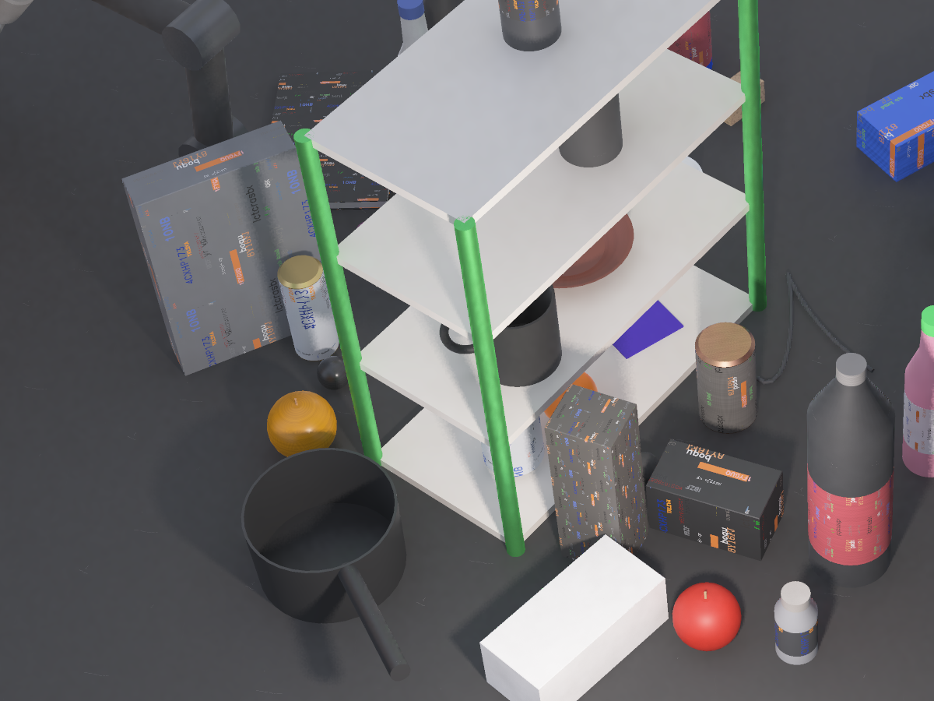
**Question:** What distance separates the box at (223,242) from the camera? Roughly is fine.
**Answer:** 2.8m.

**Question:** Find the depth of the can at (308,308). Roughly is fine.
**Answer:** 2.9m.

**Question:** Give the 3D distance separating the spot at (904,444) and the can at (308,308). Roughly is fine.
**Answer:** 0.7m.

